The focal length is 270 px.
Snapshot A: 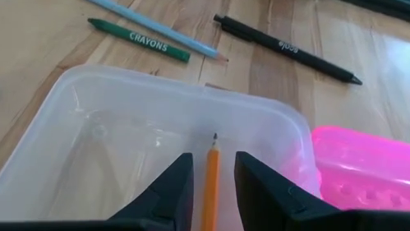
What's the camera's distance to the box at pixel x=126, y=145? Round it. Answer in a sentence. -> The distance from the camera to the box at pixel x=126, y=145 is 15 cm.
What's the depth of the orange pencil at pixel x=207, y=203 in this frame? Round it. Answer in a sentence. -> From the viewpoint of this photo, the orange pencil at pixel x=207, y=203 is 14 cm away.
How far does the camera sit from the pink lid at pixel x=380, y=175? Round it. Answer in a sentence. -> The pink lid at pixel x=380, y=175 lies at roughly 17 cm from the camera.
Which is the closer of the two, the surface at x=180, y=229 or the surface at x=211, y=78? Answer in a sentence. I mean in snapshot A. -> Of the surface at x=180, y=229 and the surface at x=211, y=78, the shallower in depth is the surface at x=180, y=229.
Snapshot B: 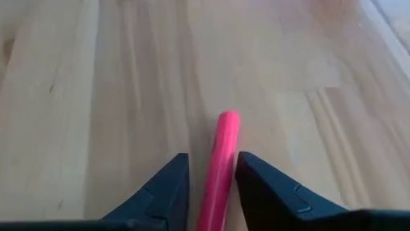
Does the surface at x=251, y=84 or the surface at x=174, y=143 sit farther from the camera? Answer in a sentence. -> Looking at the surface at x=251, y=84 and the surface at x=174, y=143, the one further back is the surface at x=251, y=84.
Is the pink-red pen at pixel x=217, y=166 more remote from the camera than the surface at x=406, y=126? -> No
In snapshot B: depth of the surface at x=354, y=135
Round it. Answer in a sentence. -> The surface at x=354, y=135 appears at a camera distance of 13 cm.
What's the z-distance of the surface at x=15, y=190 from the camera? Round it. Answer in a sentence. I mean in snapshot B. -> The z-distance from the camera to the surface at x=15, y=190 is 10 cm.
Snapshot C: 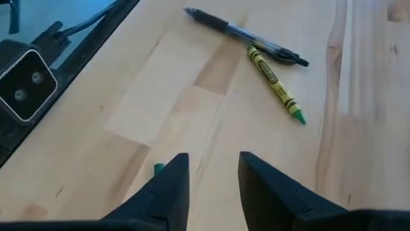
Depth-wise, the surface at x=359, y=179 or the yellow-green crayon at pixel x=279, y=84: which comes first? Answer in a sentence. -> Measured from the camera, the closer of the surface at x=359, y=179 and the yellow-green crayon at pixel x=279, y=84 is the surface at x=359, y=179.
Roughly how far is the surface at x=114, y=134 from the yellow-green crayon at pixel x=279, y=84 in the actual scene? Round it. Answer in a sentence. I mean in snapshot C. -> The straight-line distance between the surface at x=114, y=134 and the yellow-green crayon at pixel x=279, y=84 is 14 cm.
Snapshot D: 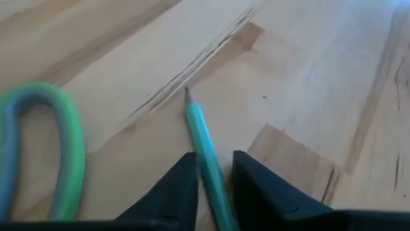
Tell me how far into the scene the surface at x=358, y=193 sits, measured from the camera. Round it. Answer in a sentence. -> The distance between the camera and the surface at x=358, y=193 comes out to 12 cm.
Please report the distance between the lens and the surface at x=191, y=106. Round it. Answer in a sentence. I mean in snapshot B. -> The surface at x=191, y=106 is at a depth of 13 cm.
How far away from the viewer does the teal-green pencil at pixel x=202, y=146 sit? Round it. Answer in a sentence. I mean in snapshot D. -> The depth of the teal-green pencil at pixel x=202, y=146 is 11 cm.
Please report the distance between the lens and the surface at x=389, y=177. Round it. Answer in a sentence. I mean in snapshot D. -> The camera sees the surface at x=389, y=177 at a depth of 12 cm.
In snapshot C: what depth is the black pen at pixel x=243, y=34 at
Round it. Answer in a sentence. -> The estimated depth of the black pen at pixel x=243, y=34 from the camera is 27 cm.
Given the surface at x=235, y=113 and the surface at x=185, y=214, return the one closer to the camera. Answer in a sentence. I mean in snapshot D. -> Comparing the surface at x=235, y=113 with the surface at x=185, y=214, the nearer to the camera is the surface at x=185, y=214.
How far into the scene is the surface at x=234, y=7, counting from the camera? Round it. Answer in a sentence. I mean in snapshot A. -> The photo places the surface at x=234, y=7 at a depth of 28 cm.
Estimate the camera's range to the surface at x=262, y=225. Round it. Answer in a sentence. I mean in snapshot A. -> Judging by eye, the surface at x=262, y=225 is 7 cm from the camera.
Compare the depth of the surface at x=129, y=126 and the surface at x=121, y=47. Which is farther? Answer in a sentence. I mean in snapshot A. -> In terms of distance to the camera, between the surface at x=129, y=126 and the surface at x=121, y=47 the larger belongs to the surface at x=121, y=47.
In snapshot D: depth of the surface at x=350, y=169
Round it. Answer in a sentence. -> Measured from the camera, the surface at x=350, y=169 is 12 cm away.
